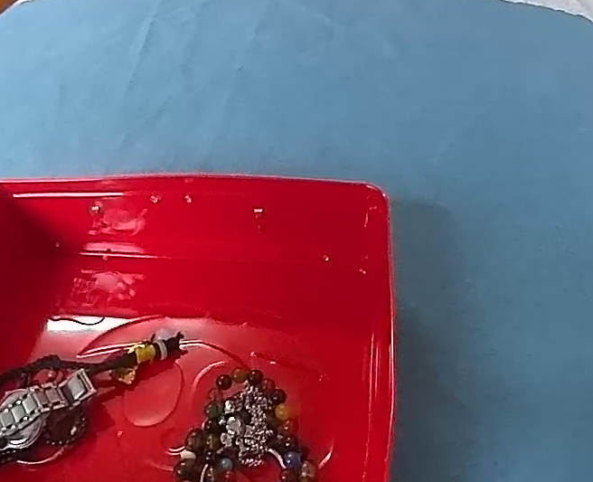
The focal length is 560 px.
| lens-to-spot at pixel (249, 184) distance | 302mm |
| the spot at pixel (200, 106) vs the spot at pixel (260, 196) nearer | The spot at pixel (260, 196) |
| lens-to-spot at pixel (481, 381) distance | 285mm |
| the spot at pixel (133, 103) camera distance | 500mm |
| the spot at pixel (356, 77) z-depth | 533mm |
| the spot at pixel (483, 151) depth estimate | 446mm |
